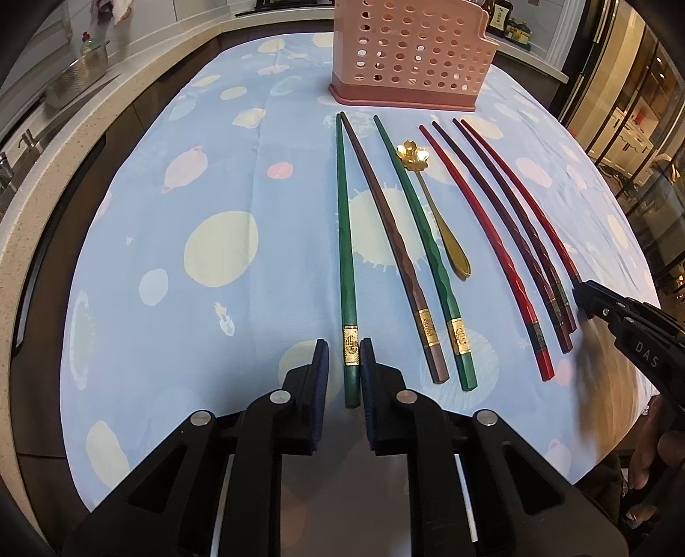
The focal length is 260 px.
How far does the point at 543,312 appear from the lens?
0.458 feet

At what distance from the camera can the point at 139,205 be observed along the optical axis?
0.16m

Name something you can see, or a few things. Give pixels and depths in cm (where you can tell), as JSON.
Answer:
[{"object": "brown chopstick", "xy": [385, 214], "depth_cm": 16.4}, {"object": "metal pot", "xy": [77, 82]}, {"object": "gold flower-headed spoon", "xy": [433, 206], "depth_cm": 17.4}, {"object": "pink perforated utensil holder", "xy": [411, 52]}]

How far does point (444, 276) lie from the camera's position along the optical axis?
0.15 m

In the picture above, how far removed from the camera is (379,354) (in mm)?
128

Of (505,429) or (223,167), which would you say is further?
(223,167)

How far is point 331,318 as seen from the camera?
0.441ft

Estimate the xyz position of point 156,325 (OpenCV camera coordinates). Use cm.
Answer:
(-10.9, 2.8, 12.5)

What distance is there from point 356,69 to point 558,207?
9.59 inches

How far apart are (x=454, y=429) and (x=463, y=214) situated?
5.98 inches

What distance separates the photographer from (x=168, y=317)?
0.13 meters

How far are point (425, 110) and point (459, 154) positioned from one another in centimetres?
8.6

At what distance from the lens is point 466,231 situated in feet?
0.55

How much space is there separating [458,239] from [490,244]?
0.03 m

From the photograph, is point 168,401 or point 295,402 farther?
point 168,401

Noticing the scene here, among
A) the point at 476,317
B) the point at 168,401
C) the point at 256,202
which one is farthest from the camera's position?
the point at 256,202

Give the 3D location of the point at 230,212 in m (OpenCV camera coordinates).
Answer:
(-0.075, -0.044, 0.162)

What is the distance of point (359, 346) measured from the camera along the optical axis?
12.6cm
